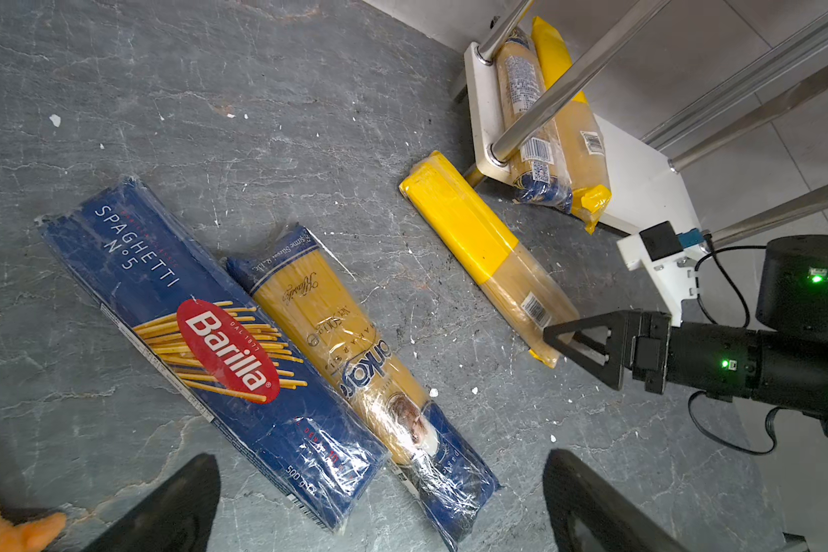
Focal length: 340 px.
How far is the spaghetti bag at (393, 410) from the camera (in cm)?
25.9
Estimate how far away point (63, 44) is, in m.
0.281
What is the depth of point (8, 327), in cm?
21.0
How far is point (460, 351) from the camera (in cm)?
35.5
